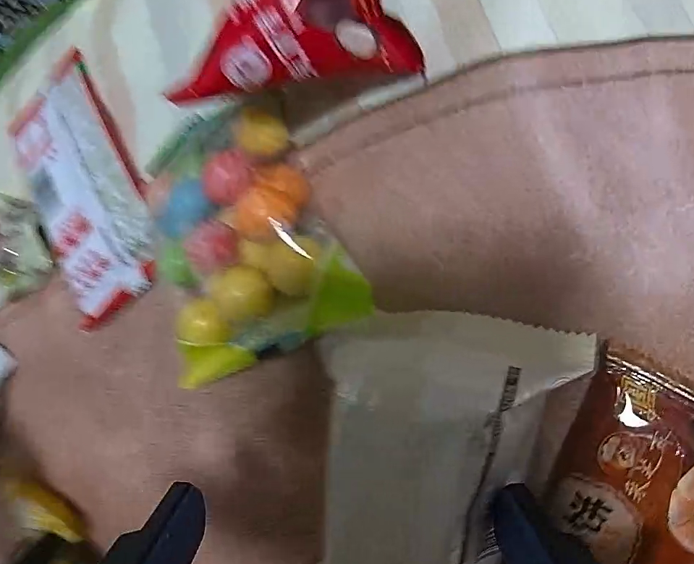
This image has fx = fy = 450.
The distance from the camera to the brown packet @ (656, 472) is 9.4 cm.
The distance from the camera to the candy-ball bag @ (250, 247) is 13.7 cm.
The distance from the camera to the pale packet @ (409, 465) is 9.8 cm.
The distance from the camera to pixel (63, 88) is 20.7 cm.
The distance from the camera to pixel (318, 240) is 13.9 cm.
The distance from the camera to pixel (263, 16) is 10.7 cm.
